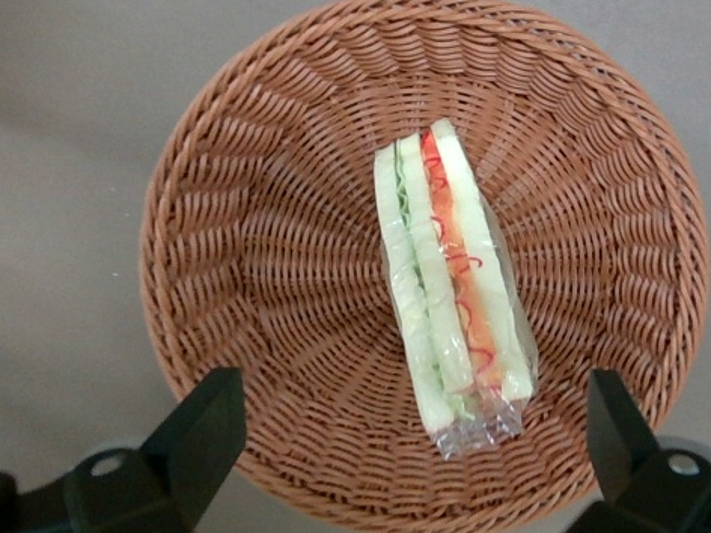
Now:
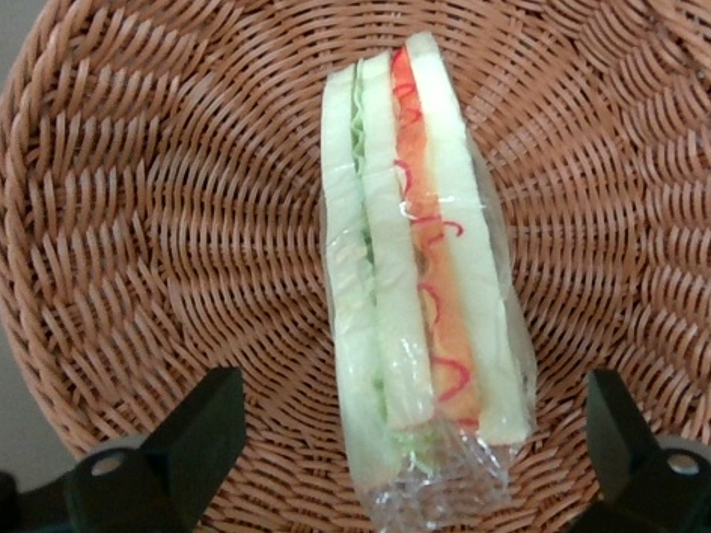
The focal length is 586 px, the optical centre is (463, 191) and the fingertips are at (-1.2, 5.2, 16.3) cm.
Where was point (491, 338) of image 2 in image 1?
[506, 332]
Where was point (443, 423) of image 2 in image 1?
[480, 387]
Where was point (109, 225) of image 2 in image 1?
[217, 268]
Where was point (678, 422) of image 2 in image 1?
[644, 389]
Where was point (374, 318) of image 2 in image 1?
[429, 324]
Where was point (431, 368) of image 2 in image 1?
[469, 354]
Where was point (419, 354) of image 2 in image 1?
[461, 345]
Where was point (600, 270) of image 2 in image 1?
[582, 280]
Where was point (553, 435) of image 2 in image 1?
[556, 407]
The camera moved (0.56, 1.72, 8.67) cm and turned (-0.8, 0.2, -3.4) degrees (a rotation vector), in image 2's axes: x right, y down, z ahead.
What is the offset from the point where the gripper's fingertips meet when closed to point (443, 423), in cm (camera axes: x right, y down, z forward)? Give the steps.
Match in image 1: (480, 387)
Lens distortion: small
Without the rotation = (480, 387) rotated by (0.8, -0.2, 3.4) degrees = (467, 379)
Parallax in y = 379 − 423 = -44 px
Pixels from centre = 379 − 191 = 188 px
Depth = (focal length × move down − pixels from centre × move ahead) ÷ parallax = (586 × 1.72 − 188 × 8.67) ÷ (-44) = (1007.92 − 1629.96) ÷ (-44) = -622.04 ÷ (-44) = 14.1 cm
Right of the camera = (x − centre x) × depth ÷ focal length = (443 − 463) × 14.1 ÷ 586 = -0.5 cm
Down from the camera = (y − centre y) × depth ÷ focal length = (423 − 191) × 14.1 ÷ 586 = 5.6 cm
Offset = (right, down, depth) − fingertips = (-0.5, 5.6, 14.1) − (-1.2, 5.2, 16.3) = (0.7, 0.4, -2.2) cm
If I closed now, would that point be between the fingertips? yes
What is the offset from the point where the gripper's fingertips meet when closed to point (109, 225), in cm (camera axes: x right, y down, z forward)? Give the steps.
Match in image 1: (217, 268)
Lens distortion: small
Without the rotation = (217, 268) rotated by (0.8, -0.2, 3.4) degrees = (211, 245)
Parallax in x = 211 − 109 = 102 px
Pixels from centre = 211 − 463 = -252 px
Depth = (focal length × move right − pixels from centre × move ahead) ÷ parallax = (586 × 0.56 − (-252) × 8.67) ÷ 102 = (328.16 − (-2184.84)) ÷ 102 = 2513 ÷ 102 = 24.6 cm
Right of the camera = (x − centre x) × depth ÷ focal length = (109 − 463) × 24.6 ÷ 586 = -14.9 cm
Down from the camera = (y − centre y) × depth ÷ focal length = (225 − 191) × 24.6 ÷ 586 = 1.4 cm
Offset = (right, down, depth) − fingertips = (-14.9, 1.4, 24.6) − (-1.2, 5.2, 16.3) = (-13.7, -3.8, 8.3) cm
If I closed now, would that point be between the fingertips? no
